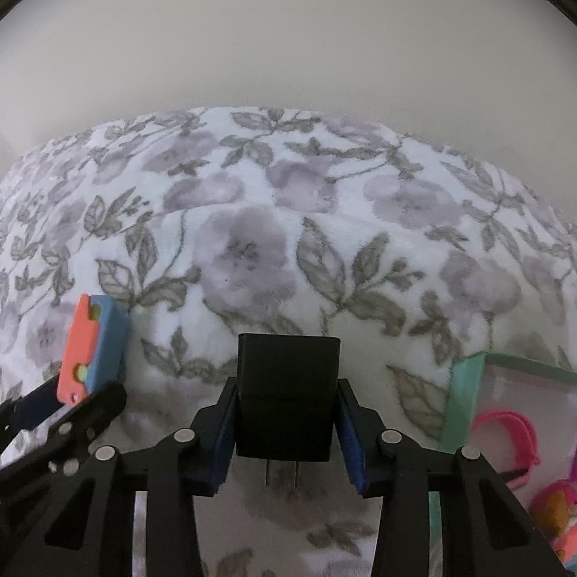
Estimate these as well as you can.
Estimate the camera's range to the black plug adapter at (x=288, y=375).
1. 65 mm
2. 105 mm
2.
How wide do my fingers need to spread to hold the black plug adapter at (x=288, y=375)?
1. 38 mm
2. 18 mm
1.
